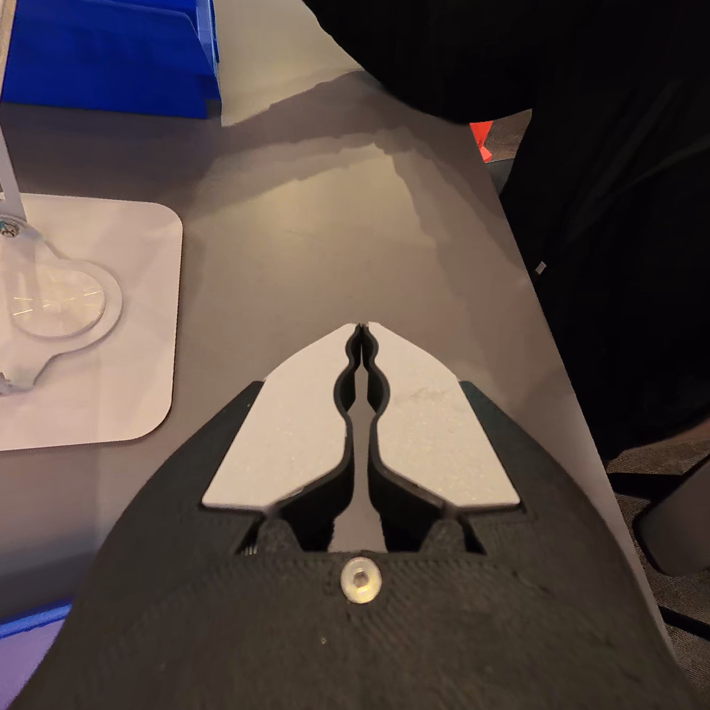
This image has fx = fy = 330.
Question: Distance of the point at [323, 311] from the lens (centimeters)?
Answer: 33.1 centimetres.

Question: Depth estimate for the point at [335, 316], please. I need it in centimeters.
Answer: 33.2 centimetres.

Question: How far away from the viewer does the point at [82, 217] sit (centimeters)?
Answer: 30.6 centimetres.

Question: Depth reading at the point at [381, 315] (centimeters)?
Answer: 34.3 centimetres.

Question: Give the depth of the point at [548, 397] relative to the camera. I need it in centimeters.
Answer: 35.4 centimetres.

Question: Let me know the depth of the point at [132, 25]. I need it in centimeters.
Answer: 27.9 centimetres.

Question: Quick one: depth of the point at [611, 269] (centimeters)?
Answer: 31.5 centimetres.

